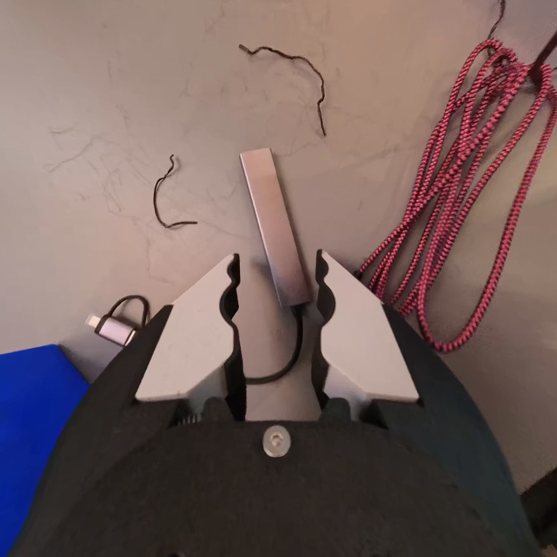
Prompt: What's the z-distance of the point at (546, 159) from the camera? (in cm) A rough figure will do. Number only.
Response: 14

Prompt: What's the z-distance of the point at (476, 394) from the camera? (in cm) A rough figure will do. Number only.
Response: 15

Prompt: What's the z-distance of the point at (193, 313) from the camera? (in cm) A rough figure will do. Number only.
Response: 9

